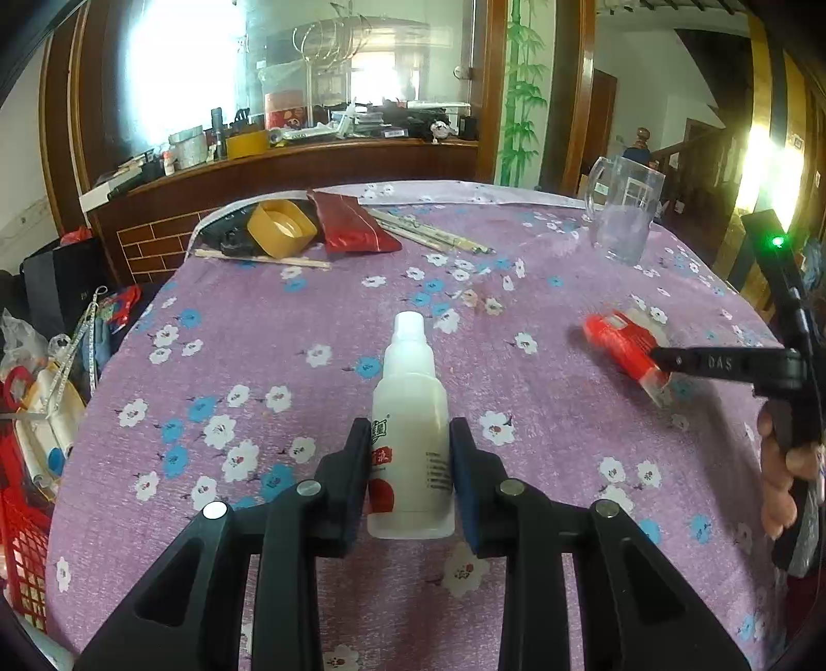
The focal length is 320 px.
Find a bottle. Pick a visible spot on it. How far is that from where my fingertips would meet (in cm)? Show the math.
Where the fingertips would meet: at (410, 427), depth ≈ 13.1 cm
Bottle: at (411, 485), depth ≈ 9.4 cm
Ahead = object depth - fingertip depth = 9.4 - 13.1 = -3.7 cm
Right of the fingertips ≈ 0.1 cm
Down from the fingertips ≈ 1.0 cm
Total distance = sqrt(ahead^2 + right^2 + down^2) = sqrt((-3.7)^2 + 0.1^2 + 1.0^2) = 3.8 cm
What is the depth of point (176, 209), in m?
0.604
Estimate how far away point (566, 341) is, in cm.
24.0
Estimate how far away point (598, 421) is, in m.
0.180
